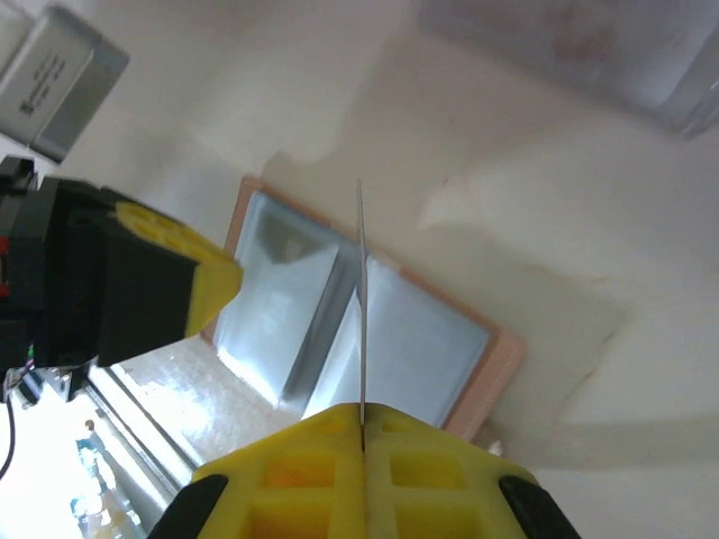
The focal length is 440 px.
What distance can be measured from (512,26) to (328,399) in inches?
6.78

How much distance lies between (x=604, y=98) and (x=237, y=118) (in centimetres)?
17.2

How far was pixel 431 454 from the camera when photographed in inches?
2.77

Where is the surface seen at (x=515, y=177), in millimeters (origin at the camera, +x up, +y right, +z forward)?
(33, 58, 161)

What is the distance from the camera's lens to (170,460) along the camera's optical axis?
307mm

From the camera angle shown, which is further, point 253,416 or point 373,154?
point 253,416

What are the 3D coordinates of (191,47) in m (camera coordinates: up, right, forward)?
(0.125, -0.093, 0.246)

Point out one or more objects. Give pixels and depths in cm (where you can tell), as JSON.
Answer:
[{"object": "clear plastic tray", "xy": [585, 46]}, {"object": "holder", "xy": [428, 348], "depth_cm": 17.9}]

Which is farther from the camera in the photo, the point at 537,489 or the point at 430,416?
the point at 430,416

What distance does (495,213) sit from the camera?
0.17 meters

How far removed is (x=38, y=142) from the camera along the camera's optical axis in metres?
0.14

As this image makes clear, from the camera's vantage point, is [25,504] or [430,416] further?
[25,504]

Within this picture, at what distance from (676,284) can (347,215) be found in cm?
12.7

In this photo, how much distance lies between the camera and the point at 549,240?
0.516 ft

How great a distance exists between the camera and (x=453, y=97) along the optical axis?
0.556 feet

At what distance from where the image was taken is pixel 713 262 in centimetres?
13.3

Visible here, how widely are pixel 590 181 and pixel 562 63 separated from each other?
4.1cm

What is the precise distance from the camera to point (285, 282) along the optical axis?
21.5 centimetres
